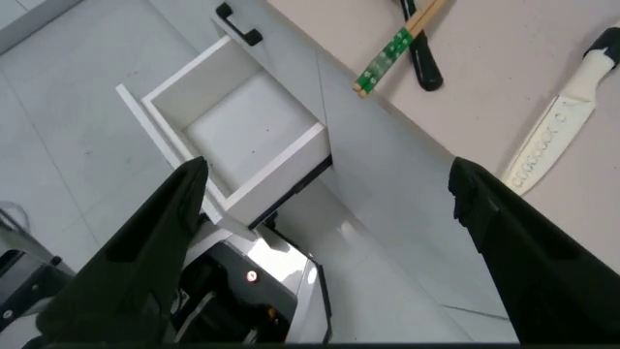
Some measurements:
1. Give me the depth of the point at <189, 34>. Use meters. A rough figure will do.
1.10 meters
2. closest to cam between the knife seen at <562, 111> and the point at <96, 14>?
the knife seen at <562, 111>
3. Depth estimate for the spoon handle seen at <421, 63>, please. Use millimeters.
263 millimeters
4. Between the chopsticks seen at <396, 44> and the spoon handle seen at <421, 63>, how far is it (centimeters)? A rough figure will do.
3 centimeters
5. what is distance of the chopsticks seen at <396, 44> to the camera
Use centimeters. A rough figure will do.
25 centimeters
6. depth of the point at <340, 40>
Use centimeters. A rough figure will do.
29 centimeters
